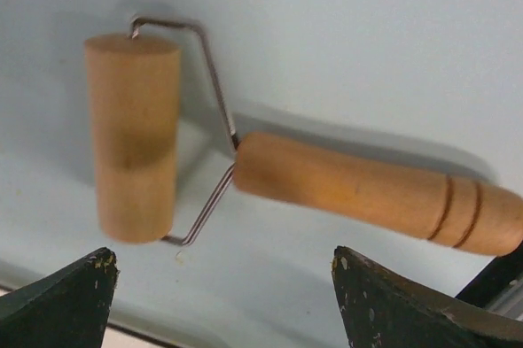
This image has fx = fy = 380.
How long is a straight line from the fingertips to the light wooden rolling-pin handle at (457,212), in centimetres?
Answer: 9.2 centimeters away.
